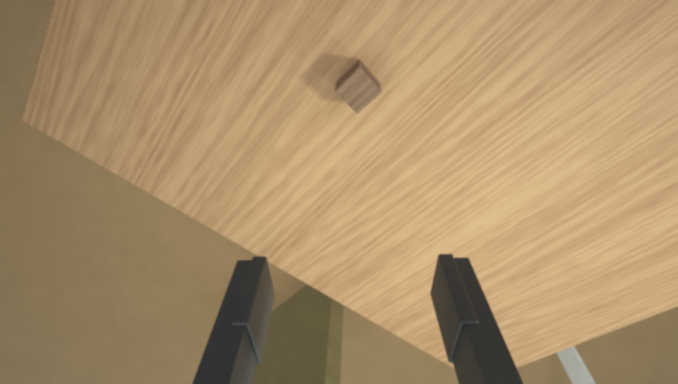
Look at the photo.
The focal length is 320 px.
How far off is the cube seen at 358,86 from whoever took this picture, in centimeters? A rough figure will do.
32 centimeters.
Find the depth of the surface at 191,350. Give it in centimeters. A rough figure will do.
209 centimeters.
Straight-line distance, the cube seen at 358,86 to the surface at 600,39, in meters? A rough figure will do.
0.24 meters.
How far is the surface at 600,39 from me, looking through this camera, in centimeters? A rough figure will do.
31 centimeters.
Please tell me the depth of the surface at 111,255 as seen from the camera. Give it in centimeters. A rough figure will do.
159 centimeters.
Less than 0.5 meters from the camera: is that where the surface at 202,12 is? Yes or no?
Yes.
